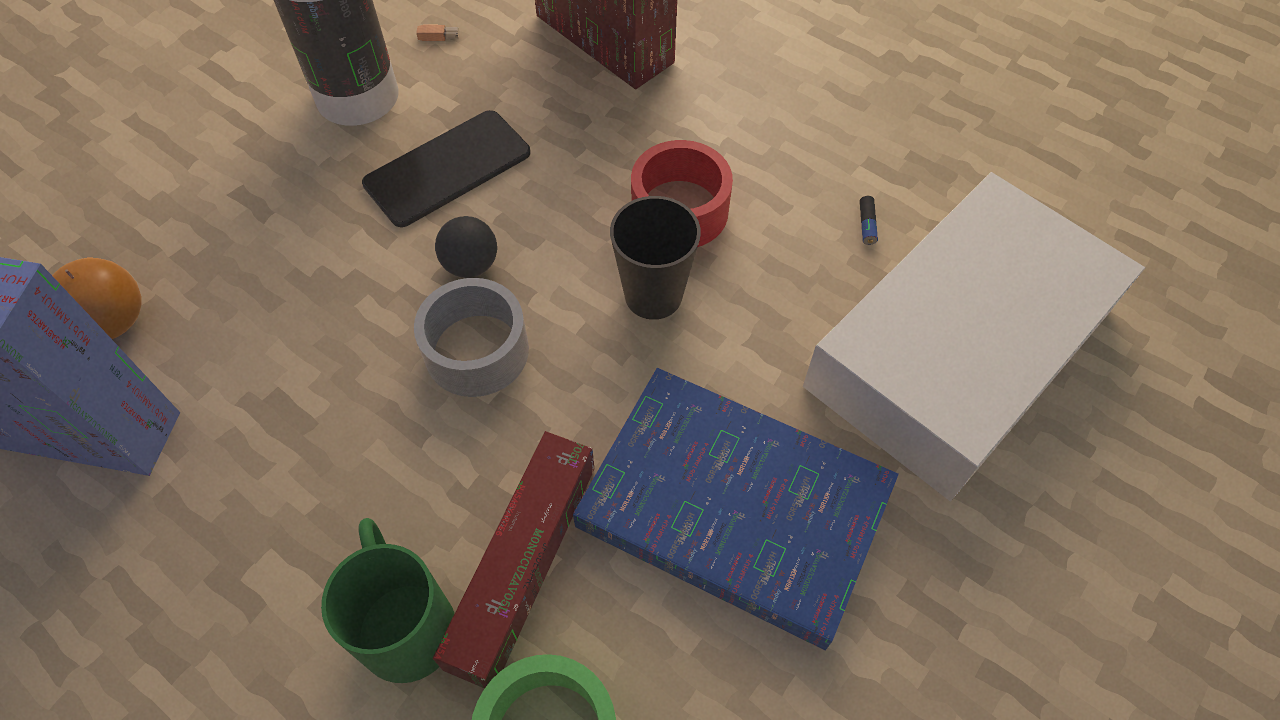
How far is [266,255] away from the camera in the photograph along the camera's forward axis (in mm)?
891

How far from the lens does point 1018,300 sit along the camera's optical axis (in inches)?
30.73

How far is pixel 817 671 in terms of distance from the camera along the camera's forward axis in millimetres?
698

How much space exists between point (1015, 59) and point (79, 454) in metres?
1.000

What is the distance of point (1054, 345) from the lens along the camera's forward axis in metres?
0.758

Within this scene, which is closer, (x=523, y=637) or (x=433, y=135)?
(x=523, y=637)

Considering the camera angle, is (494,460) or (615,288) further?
(615,288)

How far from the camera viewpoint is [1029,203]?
83.3cm

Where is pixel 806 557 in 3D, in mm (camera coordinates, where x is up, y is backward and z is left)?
(-151, -712, -127)

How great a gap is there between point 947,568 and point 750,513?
164 mm

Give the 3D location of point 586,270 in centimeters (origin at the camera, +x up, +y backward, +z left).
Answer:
(8.5, -88.3, 5.1)

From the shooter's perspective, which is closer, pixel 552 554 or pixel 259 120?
pixel 552 554

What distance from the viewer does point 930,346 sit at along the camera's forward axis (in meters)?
0.758

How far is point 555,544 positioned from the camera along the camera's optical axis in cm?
72.9

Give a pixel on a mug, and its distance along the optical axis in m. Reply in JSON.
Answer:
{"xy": [386, 608], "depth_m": 0.717}

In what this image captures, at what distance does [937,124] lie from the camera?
0.978m

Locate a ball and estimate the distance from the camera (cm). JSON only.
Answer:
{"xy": [466, 246], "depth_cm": 83.4}

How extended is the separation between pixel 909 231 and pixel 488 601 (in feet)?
1.742

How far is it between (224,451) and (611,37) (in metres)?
0.557
